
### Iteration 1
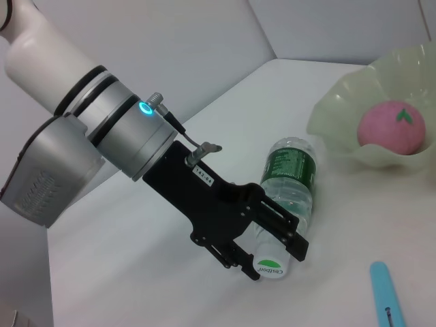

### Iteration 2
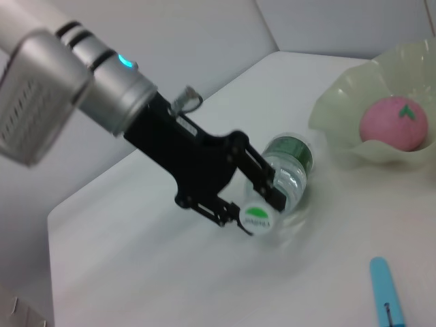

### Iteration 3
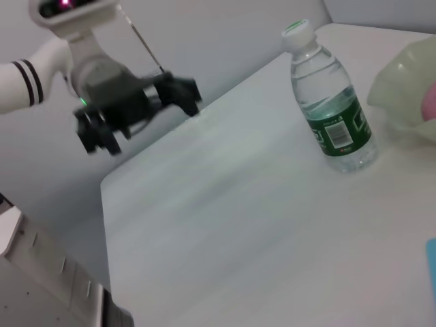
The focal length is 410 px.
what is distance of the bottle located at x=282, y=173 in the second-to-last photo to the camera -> That's 427 millimeters.
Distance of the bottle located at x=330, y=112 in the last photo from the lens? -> Approximately 439 millimeters.
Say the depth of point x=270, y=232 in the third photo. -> Roughly 473 millimeters.
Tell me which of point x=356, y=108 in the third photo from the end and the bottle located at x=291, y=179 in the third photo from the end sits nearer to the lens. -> Should be the bottle located at x=291, y=179 in the third photo from the end.
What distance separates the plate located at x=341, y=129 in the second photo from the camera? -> Depth: 493 millimeters.
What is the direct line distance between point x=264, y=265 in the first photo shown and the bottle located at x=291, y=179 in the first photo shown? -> About 98 millimeters, straight-line.
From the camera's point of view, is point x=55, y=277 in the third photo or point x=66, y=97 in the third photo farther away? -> Point x=55, y=277 in the third photo is further away.
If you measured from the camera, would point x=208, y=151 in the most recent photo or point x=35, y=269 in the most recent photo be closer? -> Point x=208, y=151 in the most recent photo is nearer the lens.
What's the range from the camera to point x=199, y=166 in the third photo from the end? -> The camera is 349 millimeters from point x=199, y=166 in the third photo from the end.
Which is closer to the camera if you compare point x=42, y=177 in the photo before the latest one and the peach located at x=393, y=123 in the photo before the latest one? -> The peach located at x=393, y=123 in the photo before the latest one is closer to the camera.
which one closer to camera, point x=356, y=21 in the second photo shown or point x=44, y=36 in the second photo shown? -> Point x=44, y=36 in the second photo shown is nearer.
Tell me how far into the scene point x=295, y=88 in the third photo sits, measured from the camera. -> Around 447 millimeters.
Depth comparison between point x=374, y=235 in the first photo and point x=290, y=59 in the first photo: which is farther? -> Point x=290, y=59 in the first photo is the more distant one.
